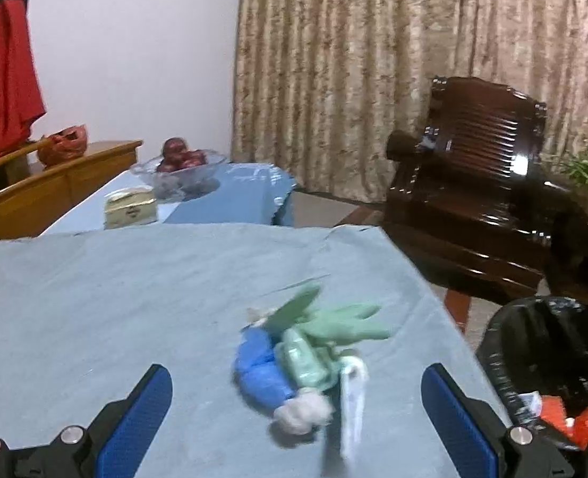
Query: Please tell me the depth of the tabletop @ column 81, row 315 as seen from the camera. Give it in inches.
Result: 14.9 in.
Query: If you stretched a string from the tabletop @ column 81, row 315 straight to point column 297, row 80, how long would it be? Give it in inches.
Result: 88.7 in.
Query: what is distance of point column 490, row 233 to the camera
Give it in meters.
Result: 1.170 m.
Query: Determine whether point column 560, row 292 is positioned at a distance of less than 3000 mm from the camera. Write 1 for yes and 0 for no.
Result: 1
